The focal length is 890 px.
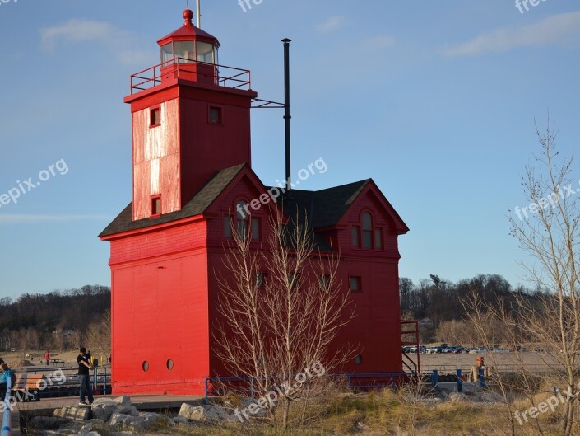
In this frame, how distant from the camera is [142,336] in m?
34.3

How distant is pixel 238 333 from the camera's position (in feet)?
99.9

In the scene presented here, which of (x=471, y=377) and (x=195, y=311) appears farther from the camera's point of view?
(x=471, y=377)

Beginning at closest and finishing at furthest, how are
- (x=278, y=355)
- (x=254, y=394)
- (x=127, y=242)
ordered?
(x=278, y=355), (x=254, y=394), (x=127, y=242)

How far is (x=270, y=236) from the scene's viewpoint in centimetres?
3361

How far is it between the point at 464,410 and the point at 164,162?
14806mm

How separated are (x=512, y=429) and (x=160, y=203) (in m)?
18.4

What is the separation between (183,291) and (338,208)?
783 cm

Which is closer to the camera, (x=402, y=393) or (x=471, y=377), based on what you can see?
(x=402, y=393)

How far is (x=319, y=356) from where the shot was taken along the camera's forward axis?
31270 millimetres

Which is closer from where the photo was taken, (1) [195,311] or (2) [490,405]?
(2) [490,405]

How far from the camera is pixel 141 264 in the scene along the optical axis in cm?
3480

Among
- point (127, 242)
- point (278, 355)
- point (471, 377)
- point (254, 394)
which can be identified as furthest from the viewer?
point (471, 377)

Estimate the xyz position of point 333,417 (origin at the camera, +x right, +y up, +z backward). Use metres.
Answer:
(1.33, -6.05, -27.09)

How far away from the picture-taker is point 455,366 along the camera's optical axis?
70009 mm

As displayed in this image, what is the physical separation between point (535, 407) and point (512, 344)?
2138 millimetres

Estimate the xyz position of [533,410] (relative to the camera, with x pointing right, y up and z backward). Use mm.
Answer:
(5743, -4541, -20951)

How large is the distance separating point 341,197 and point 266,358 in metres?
9.08

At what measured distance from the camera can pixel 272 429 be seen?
2399 centimetres

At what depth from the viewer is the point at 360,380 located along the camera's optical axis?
35.0m

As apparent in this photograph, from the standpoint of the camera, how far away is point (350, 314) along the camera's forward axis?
35.3m

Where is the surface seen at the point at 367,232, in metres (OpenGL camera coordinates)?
(3.22, -0.62, -37.15)

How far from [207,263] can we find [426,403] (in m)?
8.95
